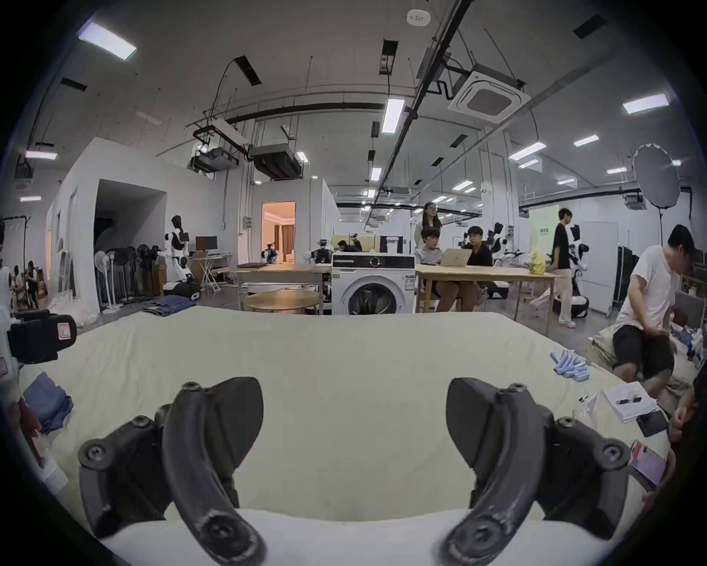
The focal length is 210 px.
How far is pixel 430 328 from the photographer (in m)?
0.808

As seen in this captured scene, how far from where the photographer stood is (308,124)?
18.321 feet

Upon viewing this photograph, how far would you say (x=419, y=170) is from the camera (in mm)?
8148

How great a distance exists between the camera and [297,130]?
19.229 ft

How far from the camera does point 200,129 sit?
9.603 feet

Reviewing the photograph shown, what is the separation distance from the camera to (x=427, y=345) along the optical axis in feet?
2.141

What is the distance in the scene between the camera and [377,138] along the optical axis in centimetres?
661.6

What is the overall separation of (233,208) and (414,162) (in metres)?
7.477

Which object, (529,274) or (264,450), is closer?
(264,450)

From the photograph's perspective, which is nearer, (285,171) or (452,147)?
(285,171)

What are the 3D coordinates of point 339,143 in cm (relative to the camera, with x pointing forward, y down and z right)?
(692.0, -539.6, -52.5)

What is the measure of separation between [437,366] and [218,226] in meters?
6.696

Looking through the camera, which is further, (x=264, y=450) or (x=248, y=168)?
(x=248, y=168)

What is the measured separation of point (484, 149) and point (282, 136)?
703.4 cm

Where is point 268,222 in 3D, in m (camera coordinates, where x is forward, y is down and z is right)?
(6.410, -2.006, -2.822)

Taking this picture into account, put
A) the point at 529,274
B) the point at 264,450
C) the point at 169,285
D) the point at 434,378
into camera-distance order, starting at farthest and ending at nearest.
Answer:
the point at 169,285
the point at 529,274
the point at 434,378
the point at 264,450

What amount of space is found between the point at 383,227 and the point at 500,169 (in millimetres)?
4899

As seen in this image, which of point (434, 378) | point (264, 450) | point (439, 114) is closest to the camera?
point (264, 450)

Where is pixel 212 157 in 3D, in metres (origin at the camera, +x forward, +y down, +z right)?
(3.977, -3.250, -3.639)

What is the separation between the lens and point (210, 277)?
14.154 feet

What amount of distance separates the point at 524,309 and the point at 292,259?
637.3 centimetres

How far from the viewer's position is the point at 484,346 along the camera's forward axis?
24.02 inches

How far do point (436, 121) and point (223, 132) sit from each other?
6137mm
